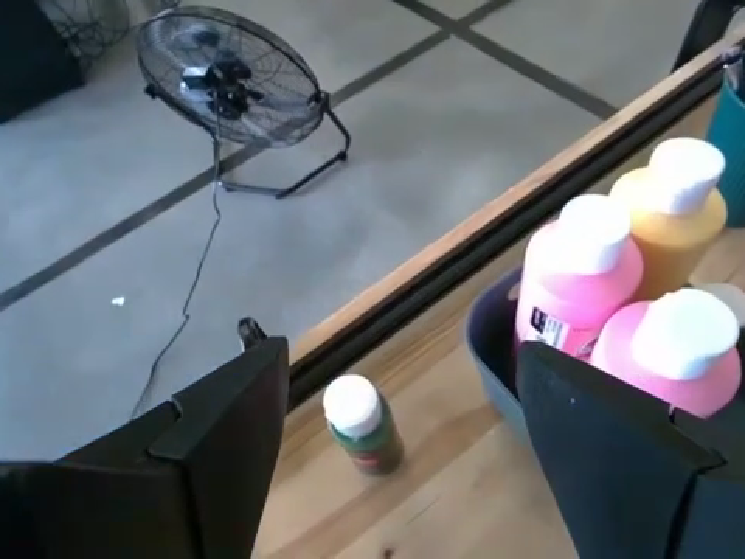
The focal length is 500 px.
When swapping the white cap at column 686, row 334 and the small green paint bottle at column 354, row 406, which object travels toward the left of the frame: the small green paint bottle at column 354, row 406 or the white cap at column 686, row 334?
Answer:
the white cap
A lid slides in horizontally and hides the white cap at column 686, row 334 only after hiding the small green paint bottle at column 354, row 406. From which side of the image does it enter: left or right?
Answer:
left
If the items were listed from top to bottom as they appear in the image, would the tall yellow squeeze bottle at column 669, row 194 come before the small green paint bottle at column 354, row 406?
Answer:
yes
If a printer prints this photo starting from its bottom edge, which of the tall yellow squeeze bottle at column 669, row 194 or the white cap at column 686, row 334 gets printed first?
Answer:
the white cap
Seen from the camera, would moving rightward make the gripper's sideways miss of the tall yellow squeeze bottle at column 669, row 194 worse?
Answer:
no
